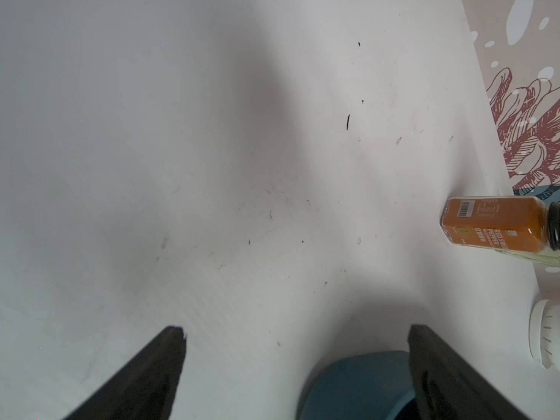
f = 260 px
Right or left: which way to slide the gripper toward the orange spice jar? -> right
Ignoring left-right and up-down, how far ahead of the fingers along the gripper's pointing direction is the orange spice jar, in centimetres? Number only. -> 14.6
